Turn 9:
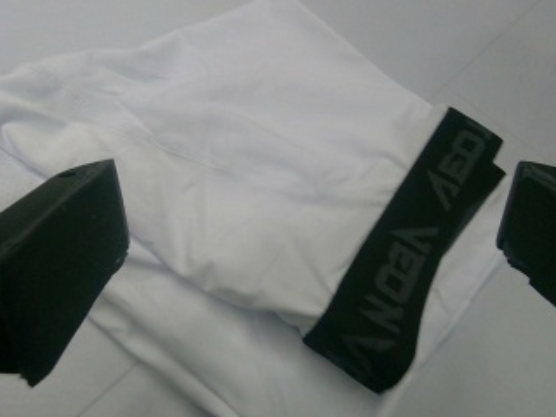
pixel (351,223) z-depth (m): 0.19
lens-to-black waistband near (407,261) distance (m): 0.17
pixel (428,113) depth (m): 0.23
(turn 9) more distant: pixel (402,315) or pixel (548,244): pixel (402,315)
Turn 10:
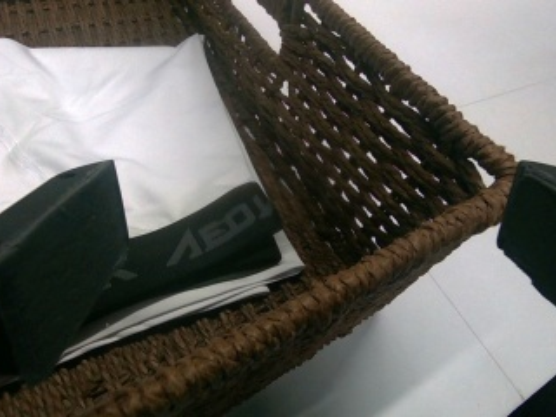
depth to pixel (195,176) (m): 0.23
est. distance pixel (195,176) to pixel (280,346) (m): 0.16
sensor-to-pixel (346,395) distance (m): 0.19
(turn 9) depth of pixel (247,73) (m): 0.23
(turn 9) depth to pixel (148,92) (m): 0.21
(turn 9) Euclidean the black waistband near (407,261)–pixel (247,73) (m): 0.15
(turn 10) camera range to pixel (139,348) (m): 0.18
